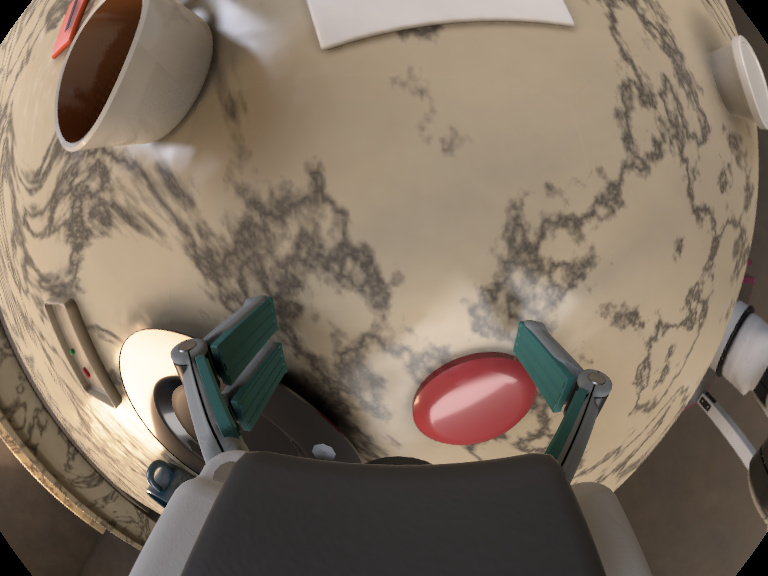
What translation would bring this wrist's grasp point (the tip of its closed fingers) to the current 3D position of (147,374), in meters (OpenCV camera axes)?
(-0.195, 0.044, 0.022)

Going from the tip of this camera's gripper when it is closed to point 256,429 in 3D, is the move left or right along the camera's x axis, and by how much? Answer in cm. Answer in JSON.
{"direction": "left", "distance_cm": 10.6}

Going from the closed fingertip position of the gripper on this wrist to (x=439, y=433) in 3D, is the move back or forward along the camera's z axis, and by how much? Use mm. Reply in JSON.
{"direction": "forward", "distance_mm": 28}

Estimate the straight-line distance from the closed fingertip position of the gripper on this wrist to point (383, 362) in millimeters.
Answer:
26

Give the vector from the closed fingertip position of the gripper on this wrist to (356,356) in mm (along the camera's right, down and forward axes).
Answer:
(-22, 13, 18)

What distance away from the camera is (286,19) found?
0.079 m

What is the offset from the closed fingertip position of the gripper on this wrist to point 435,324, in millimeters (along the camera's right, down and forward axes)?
(20, -6, 8)

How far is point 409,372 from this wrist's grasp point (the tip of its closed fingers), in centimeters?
3.2

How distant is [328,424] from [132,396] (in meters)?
0.209

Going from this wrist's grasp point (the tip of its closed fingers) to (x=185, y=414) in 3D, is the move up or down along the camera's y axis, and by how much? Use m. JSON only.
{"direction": "down", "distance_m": 0.090}

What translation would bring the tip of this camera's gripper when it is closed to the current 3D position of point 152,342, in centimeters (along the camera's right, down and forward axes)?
(-16.3, 1.2, 0.6)

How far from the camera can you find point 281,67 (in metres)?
0.091

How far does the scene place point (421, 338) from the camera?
142 millimetres

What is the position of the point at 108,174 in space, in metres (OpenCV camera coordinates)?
(-0.189, -0.078, 0.107)

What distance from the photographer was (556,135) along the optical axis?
0.097m

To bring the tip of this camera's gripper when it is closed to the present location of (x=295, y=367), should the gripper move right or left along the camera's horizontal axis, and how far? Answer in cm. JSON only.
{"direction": "left", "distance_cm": 6.0}

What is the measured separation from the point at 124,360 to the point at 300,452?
167mm

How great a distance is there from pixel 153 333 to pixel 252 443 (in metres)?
0.122

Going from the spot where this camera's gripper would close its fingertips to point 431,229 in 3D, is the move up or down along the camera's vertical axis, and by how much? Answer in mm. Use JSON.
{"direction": "up", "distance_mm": 51}

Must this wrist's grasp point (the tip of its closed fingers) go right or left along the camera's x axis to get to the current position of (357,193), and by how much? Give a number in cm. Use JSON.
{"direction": "left", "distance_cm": 1.8}
